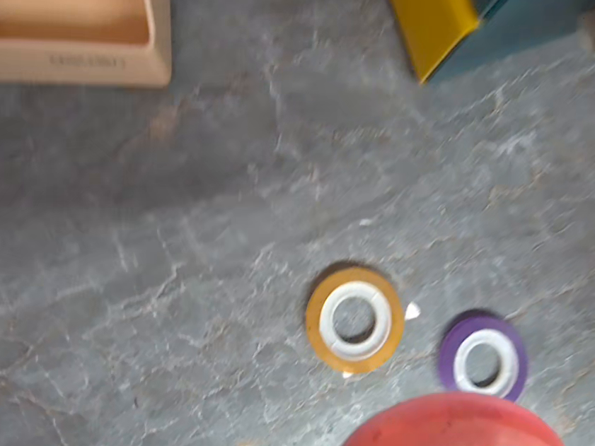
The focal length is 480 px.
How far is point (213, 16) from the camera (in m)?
0.262
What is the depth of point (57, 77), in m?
0.236
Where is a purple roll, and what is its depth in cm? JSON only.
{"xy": [476, 330], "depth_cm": 27.6}
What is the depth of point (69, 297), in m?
0.242
